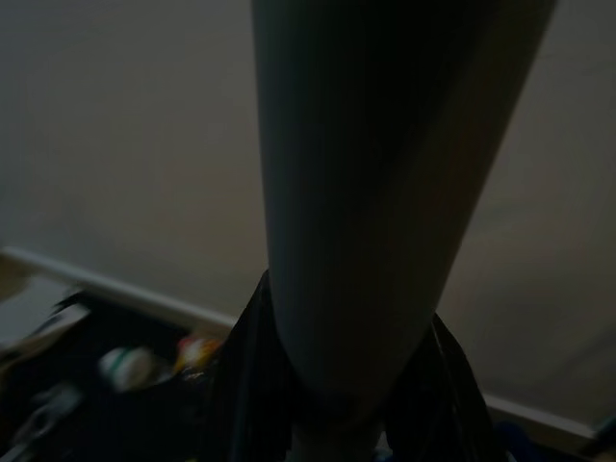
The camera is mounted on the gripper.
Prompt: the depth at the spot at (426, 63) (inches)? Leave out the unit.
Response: 1.7

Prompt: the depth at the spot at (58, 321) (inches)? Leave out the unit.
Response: 34.5

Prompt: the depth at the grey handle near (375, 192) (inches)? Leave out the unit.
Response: 2.0

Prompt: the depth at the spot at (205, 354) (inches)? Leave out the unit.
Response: 30.6

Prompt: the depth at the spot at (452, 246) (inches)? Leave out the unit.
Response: 2.4

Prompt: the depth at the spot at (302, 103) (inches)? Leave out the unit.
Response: 1.9

